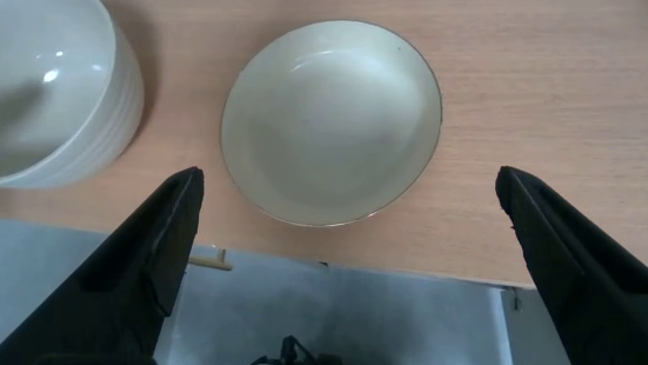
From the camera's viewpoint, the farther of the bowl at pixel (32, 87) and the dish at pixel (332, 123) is the bowl.
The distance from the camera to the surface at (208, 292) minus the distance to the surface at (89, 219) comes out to 802 millimeters.
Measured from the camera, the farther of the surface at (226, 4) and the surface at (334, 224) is the surface at (226, 4).
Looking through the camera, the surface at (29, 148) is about 287 millimeters away.
